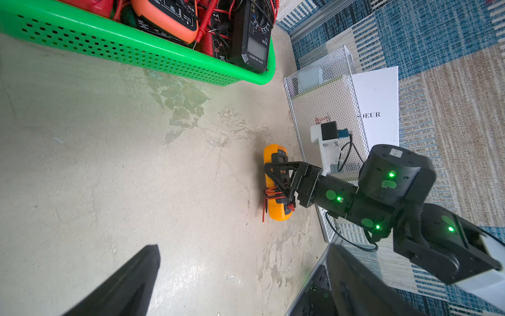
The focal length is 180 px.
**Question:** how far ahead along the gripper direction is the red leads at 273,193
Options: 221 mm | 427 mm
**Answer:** 221 mm

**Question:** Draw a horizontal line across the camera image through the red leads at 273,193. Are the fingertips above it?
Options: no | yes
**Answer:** no

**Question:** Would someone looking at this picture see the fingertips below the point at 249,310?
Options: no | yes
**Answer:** no

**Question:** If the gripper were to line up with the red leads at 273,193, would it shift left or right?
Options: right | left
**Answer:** right

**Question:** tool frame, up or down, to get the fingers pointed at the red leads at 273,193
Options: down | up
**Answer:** down

